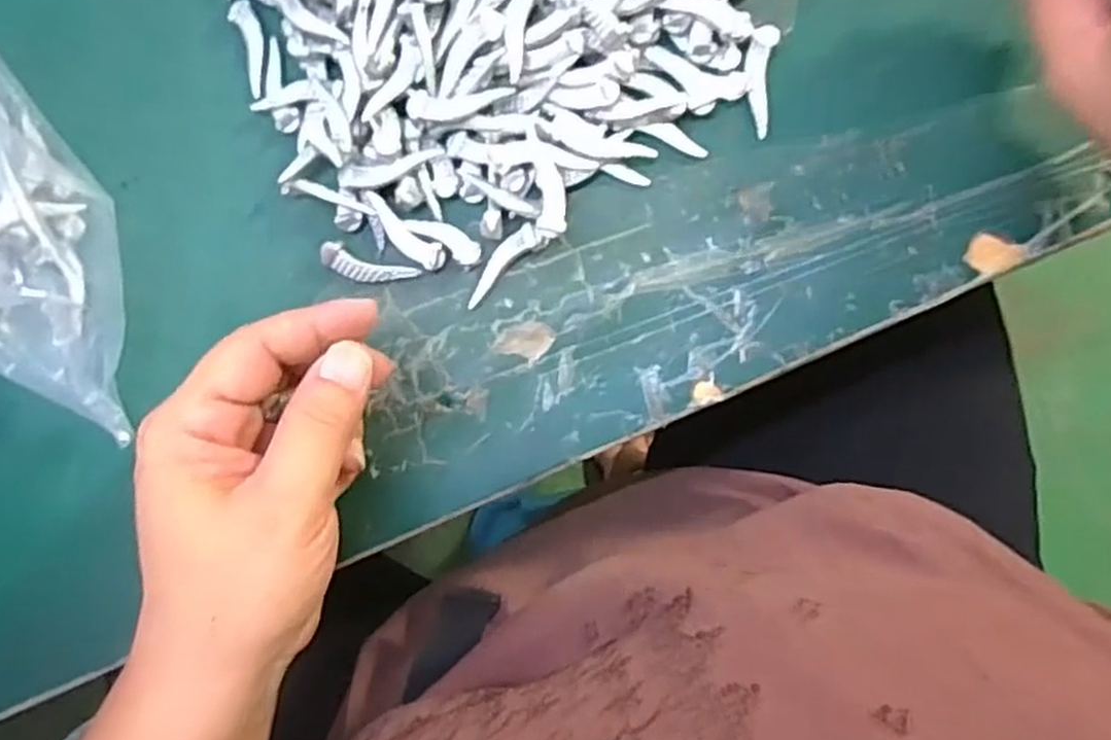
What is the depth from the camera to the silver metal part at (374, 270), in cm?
30.2
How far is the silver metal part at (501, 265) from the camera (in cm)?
29.7
